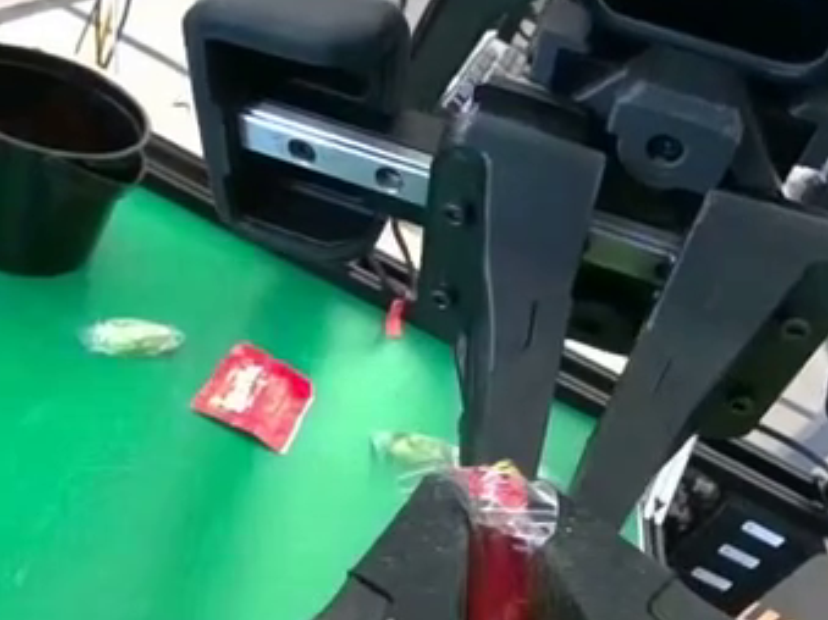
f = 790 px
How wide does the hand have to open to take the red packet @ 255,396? roughly 2.7 inches
